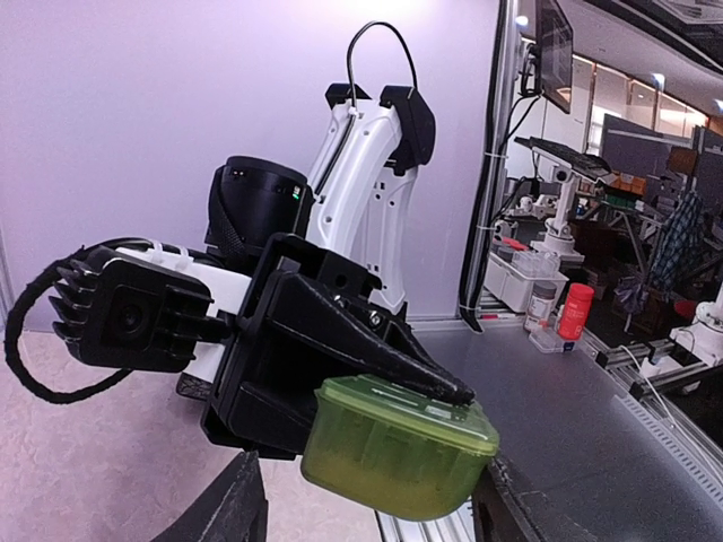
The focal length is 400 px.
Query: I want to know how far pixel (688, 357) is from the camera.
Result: approx. 701 mm
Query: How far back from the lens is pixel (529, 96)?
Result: approx. 621 mm
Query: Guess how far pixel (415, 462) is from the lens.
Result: approx. 77 mm
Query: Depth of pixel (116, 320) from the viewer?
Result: approx. 103 mm
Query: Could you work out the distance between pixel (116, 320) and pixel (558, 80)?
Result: approx. 831 mm
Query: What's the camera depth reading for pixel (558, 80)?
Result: approx. 668 mm
